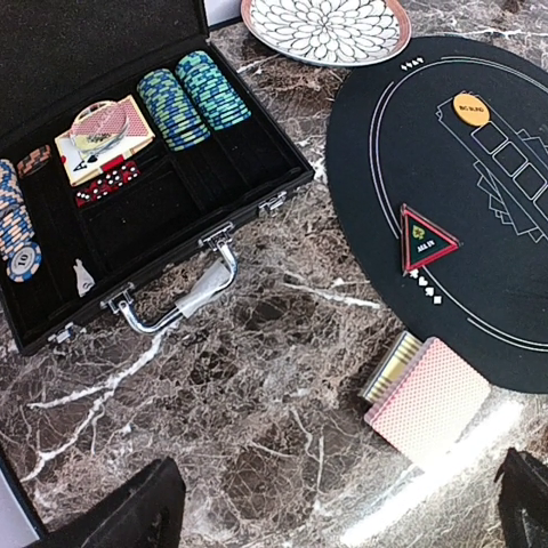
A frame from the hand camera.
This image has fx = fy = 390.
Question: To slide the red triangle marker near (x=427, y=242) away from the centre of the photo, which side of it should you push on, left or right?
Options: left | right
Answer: left

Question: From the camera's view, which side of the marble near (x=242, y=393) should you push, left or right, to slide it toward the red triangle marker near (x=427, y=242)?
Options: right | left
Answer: left

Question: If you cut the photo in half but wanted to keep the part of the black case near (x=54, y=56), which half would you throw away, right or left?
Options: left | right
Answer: right

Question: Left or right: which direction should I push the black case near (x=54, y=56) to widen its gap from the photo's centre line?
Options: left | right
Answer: left

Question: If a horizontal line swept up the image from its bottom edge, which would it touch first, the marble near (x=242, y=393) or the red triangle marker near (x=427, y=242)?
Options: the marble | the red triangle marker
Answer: the marble

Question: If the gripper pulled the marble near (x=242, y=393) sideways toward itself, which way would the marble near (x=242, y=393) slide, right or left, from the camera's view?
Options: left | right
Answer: right

